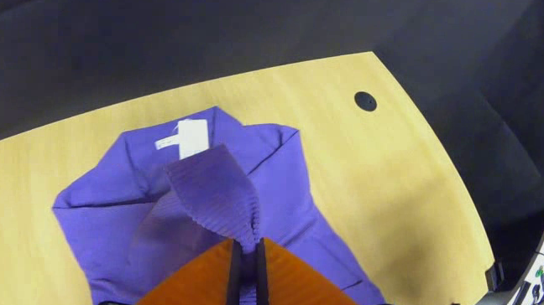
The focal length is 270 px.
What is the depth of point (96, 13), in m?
0.254
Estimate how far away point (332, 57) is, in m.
0.603
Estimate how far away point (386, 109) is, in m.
0.538
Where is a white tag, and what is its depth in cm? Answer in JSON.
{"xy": [191, 128], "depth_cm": 47.4}
